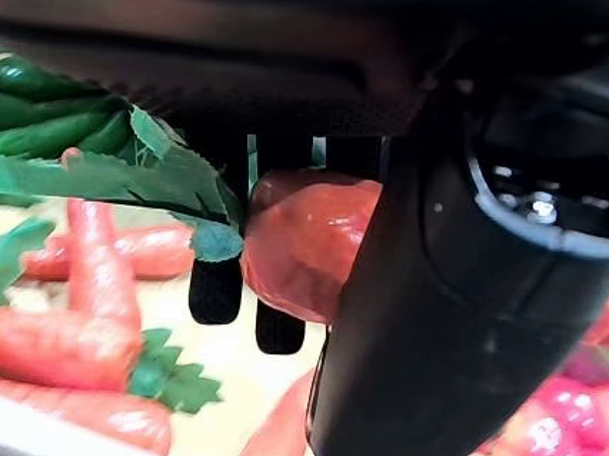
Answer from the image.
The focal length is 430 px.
Q: I'd like to know the distance between the surface at (513, 129) and the surface at (46, 52).
(a) 5.8 cm (b) 4.0 cm
A: (a)
Q: Compute the depth of the surface at (513, 129) in camera coordinates.
(a) 1.6 cm (b) 2.9 cm (c) 5.2 cm
A: (c)
Q: Do you think the surface at (216, 438) or the surface at (428, 405) is closer to the camera?
(a) the surface at (216, 438) (b) the surface at (428, 405)
A: (b)
Q: I want to know how far the surface at (446, 358) is from the camera.
(a) 1.4 cm (b) 5.9 cm (c) 2.9 cm (d) 0.7 cm
A: (b)
Q: distance camera the surface at (185, 346)
(a) 12.8 cm (b) 27.0 cm (c) 119.7 cm (d) 56.9 cm
A: (b)
Q: distance from camera to the surface at (46, 52)?
(a) 5.6 cm (b) 3.8 cm (c) 8.1 cm
A: (a)
Q: Along the viewing direction, how far away is the surface at (356, 69)?
(a) 9.2 cm (b) 5.5 cm
A: (b)
